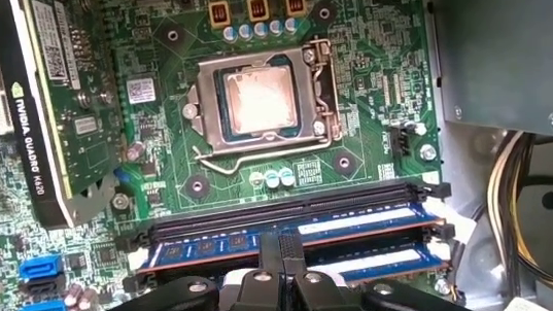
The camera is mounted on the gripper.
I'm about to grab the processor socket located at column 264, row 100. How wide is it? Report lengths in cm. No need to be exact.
5
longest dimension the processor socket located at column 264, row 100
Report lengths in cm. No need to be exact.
7
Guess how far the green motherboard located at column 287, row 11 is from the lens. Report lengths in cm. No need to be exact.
19
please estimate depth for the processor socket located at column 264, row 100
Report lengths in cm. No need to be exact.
20
